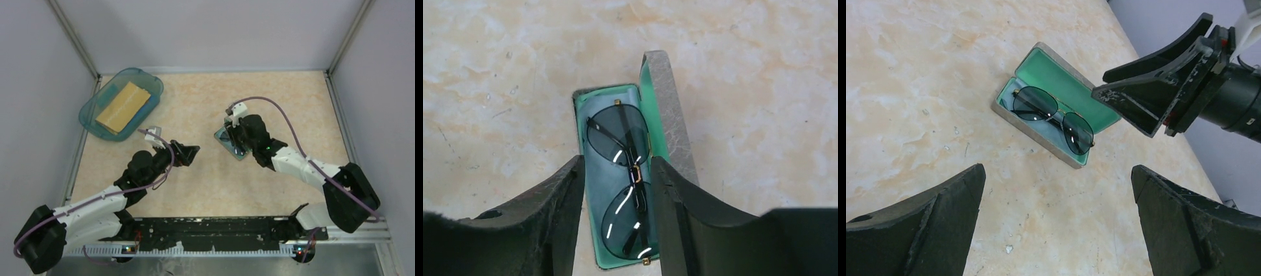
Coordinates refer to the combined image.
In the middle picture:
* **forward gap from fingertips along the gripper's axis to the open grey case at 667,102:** 0.057 meters
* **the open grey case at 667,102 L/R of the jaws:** right
